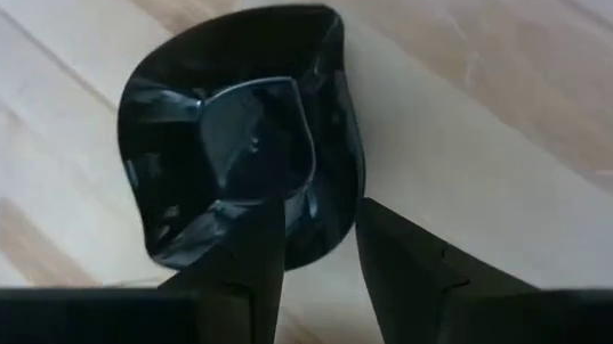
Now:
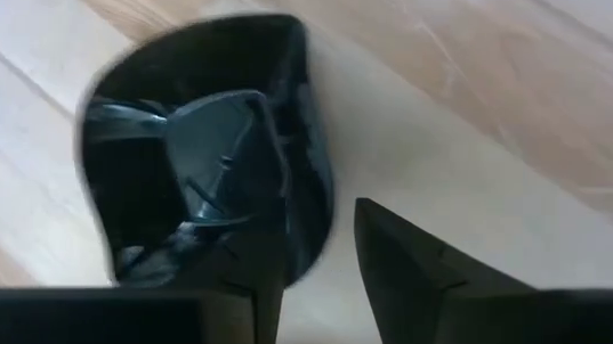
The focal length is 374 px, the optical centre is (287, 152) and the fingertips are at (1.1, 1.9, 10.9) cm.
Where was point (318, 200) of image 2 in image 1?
[352, 178]
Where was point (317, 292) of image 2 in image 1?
[344, 270]
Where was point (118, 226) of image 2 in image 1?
[152, 204]
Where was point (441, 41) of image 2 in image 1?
[462, 31]
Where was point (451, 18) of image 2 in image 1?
[473, 10]
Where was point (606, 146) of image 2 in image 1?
out of view
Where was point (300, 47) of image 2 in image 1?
[338, 36]
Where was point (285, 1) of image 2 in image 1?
out of view
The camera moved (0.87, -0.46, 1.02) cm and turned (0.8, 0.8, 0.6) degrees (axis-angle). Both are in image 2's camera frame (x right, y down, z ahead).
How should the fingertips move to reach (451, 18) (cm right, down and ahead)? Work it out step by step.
Same point in image 1: (473, 10)
Lens distortion: small
With the camera's turn undone = (473, 10) rotated by (-0.8, -0.8, -0.6) degrees = (464, 15)
Shift in x = 464 - 451 = 13 px
Pixels from centre = 464 - 287 = 177 px
Depth = (focal length * move right - pixels from centre * move ahead) / shift = (374 * 0.87 - 177 * 1.02) / 13 = (325.38 - 180.54) / 13 = 144.84 / 13 = 11.1 cm
Right of the camera = (x - centre x) * depth / focal length = (451 - 287) * 11.1 / 374 = 4.9 cm
Down from the camera = (y - centre y) * depth / focal length = (18 - 152) * 11.1 / 374 = -4.0 cm
From the fingertips = (right, down, depth) - fingertips = (4.9, -4.0, 11.1) - (1.1, 1.9, 10.9) = (3.8, -5.9, 0.2) cm
Between the fingers? no
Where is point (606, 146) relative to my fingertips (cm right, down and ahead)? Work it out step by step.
Same point in image 1: out of view, so can't triangulate
Depth: about 9.8 cm
Right of the camera: about 8.5 cm
Down from the camera: about -0.2 cm
From the fingertips = (right, down, depth) - fingertips = (8.5, -0.2, 9.8) - (1.1, 1.9, 10.9) = (7.4, -2.1, -1.1) cm
Between the fingers? no
